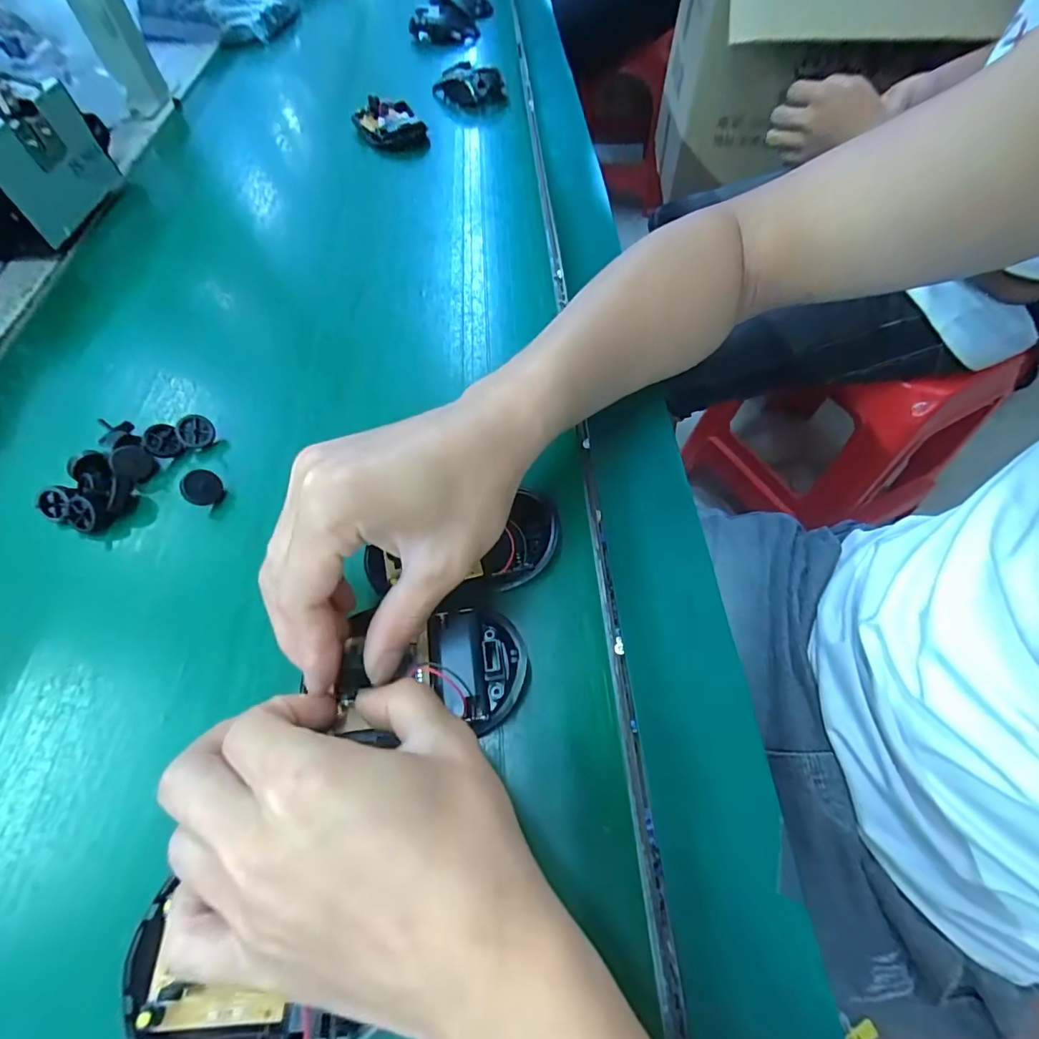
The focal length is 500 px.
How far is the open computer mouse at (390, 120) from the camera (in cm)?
51.6
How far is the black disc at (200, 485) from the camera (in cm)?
28.3
